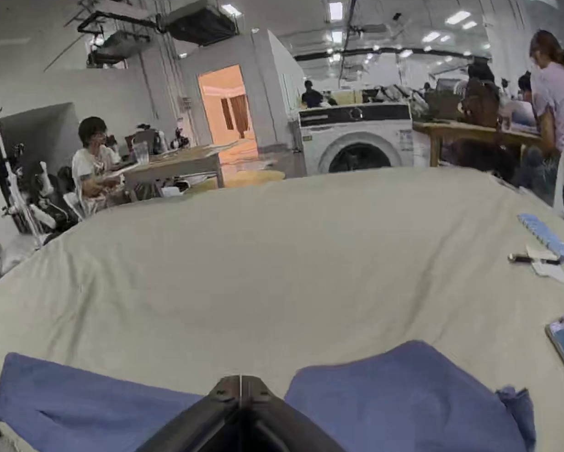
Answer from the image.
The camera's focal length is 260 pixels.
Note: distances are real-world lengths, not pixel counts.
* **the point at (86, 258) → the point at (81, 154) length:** 1392mm
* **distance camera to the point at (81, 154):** 1490mm
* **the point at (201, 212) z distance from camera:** 837mm
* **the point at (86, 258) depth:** 618mm
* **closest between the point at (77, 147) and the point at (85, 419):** the point at (85, 419)
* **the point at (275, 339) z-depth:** 291mm
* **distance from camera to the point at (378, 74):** 6606mm
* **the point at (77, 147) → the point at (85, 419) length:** 5458mm
